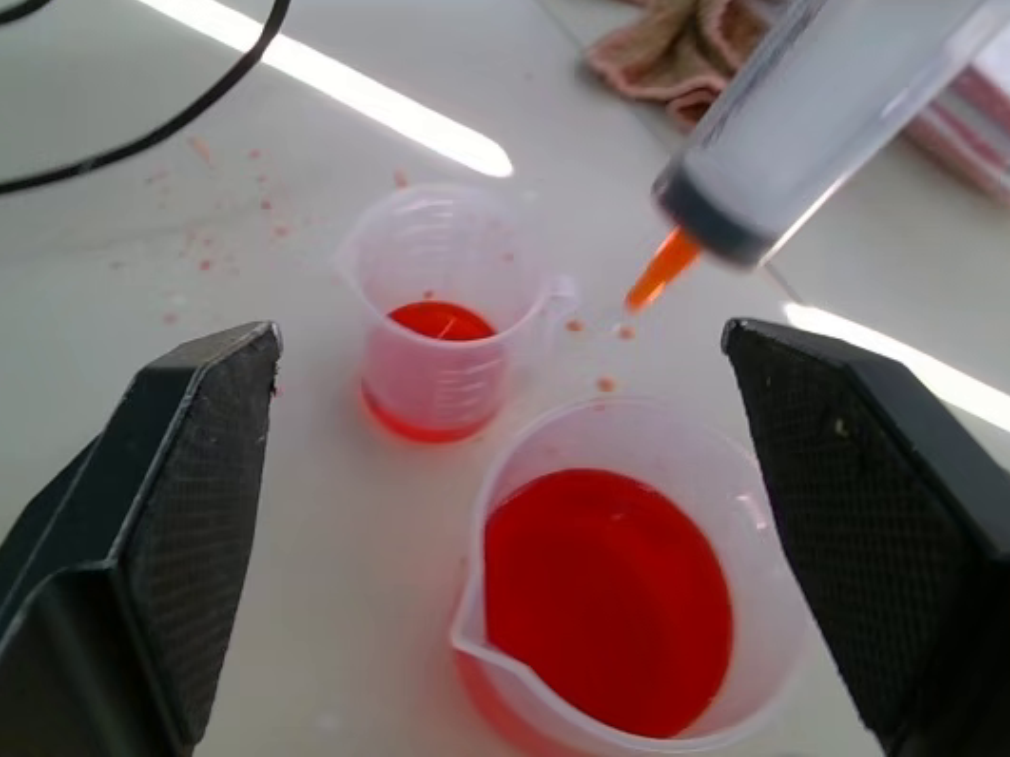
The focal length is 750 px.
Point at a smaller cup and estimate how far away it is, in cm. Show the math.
Location: (438, 244)
Edge pixels: (363, 398), (513, 211)
Span in pixels = sqrt((513 - 363)**2 + (398 - 211)**2) = 240 px
True span ~ 10.1 cm
Depth = focal length * true span / span in pixels = 750 * 10.1 / 240 = 31.6 cm
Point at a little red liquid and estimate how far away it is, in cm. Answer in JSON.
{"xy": [607, 586], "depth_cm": 25.1}
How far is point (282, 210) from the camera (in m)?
0.389
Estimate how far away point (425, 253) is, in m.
0.311
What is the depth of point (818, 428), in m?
0.078
